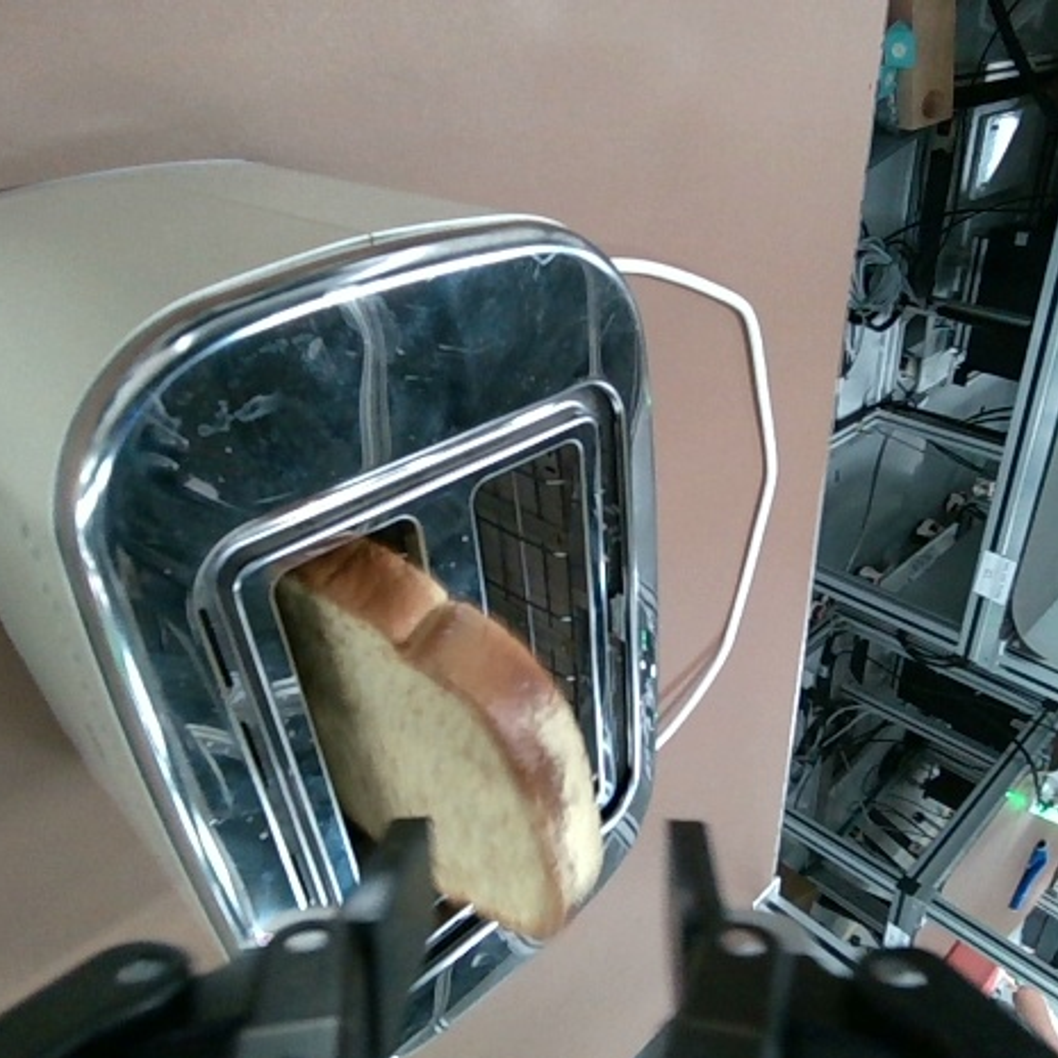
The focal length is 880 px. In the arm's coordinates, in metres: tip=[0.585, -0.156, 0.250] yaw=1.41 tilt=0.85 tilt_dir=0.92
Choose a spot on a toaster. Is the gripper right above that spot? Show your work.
Toaster: at (185, 376)
Where the gripper would land: (399, 746)
Offset right in the picture ≈ -0.020 m
Offset up in the picture ≈ 0.084 m
Picture right, in the arm's axes = (cos(yaw), sin(yaw)) = (cos(1.41), sin(1.41)) = (0.160, 0.987)
Picture up, in the arm's axes = (-sin(yaw), cos(yaw)) = (-0.987, 0.160)
Move = offset right * picture right + offset up * picture up = -0.020 * (0.160, 0.987) + 0.084 * (-0.987, 0.160) = (-0.086, -0.006) m
New position = tip + move = (0.585, -0.156) + (-0.086, -0.006) = (0.499, -0.162) m
Length of the move = sqrt((-0.086)^2 + (-0.006)^2) = 0.086 m
Lined up (within 0.02 m)? 0.086 >= 0.02, so no
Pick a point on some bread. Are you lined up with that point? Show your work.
Bread: at (437, 715)
Where the gripper would land: (399, 746)
Offset right in the picture ≈ 0.003 m
Offset up in the picture ≈ 0.013 m
Picture right, in the arm's axes = (cos(yaw), sin(yaw)) = (cos(1.41), sin(1.41)) = (0.160, 0.987)
Picture up, in the arm's axes = (-sin(yaw), cos(yaw)) = (-0.987, 0.160)
Move = offset right * picture right + offset up * picture up = 0.003 * (0.160, 0.987) + 0.013 * (-0.987, 0.160) = (-0.012, 0.005) m
New position = tip + move = (0.585, -0.156) + (-0.012, 0.005) = (0.573, -0.151) m
Length of the move = sqrt((-0.012)^2 + 0.005^2) = 0.013 m
Lined up (within 0.02 m)? 0.013 < 0.02, so yes
